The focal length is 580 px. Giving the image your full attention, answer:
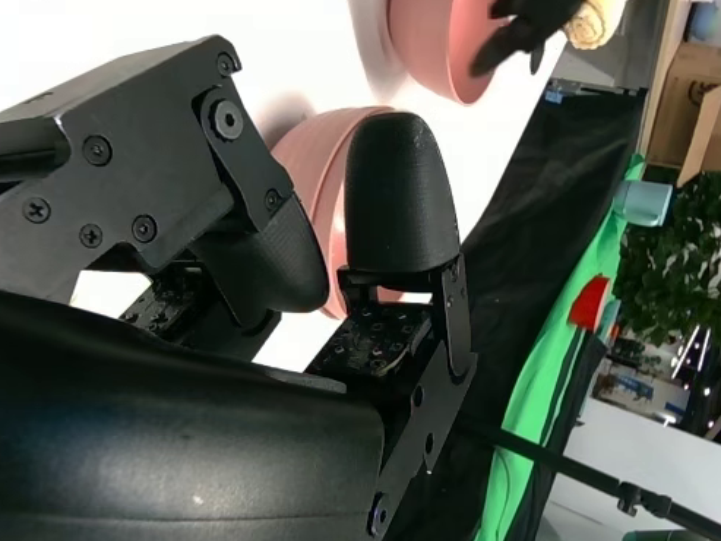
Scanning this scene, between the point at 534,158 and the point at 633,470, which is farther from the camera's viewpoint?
the point at 633,470

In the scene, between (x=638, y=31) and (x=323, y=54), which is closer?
(x=323, y=54)

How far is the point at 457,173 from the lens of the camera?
0.62 m

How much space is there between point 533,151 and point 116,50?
87.0 centimetres

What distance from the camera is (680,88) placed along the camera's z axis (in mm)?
1716

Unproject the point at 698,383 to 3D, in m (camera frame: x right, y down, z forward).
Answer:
(3.063, 1.030, 5.005)

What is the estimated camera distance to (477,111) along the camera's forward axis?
623 mm

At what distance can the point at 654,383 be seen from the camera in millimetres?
4811

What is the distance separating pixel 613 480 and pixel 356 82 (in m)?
0.75

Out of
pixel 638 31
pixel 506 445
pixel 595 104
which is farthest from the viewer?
pixel 638 31

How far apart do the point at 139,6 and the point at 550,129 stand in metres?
0.90

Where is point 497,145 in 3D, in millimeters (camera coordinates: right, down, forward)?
(173, -157, 719)

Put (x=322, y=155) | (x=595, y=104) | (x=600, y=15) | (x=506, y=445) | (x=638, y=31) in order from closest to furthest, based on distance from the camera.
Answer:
(x=322, y=155) < (x=600, y=15) < (x=506, y=445) < (x=595, y=104) < (x=638, y=31)

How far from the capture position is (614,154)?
1007mm

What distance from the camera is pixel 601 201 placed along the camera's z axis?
978 mm

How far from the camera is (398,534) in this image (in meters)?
0.86

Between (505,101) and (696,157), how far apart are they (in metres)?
1.42

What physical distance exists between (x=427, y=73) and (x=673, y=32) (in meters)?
1.59

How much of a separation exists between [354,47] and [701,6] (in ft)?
6.20

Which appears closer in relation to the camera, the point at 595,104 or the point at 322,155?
the point at 322,155

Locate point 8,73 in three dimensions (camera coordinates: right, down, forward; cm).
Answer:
(-11.5, -6.4, 19.5)

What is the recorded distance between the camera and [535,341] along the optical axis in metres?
0.94

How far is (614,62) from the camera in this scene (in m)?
1.66
